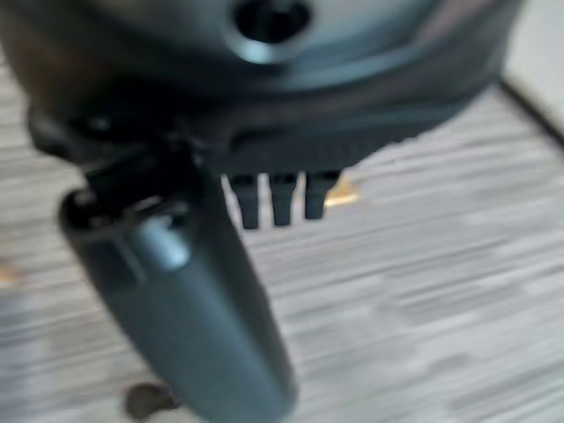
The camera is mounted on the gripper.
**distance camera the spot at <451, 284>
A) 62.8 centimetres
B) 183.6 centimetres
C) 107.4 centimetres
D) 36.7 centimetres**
A

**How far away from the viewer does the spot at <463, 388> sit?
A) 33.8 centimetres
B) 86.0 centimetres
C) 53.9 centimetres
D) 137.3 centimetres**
C

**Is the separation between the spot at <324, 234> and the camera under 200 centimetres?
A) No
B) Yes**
B

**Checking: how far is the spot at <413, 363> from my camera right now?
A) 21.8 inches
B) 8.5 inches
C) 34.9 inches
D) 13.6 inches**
A

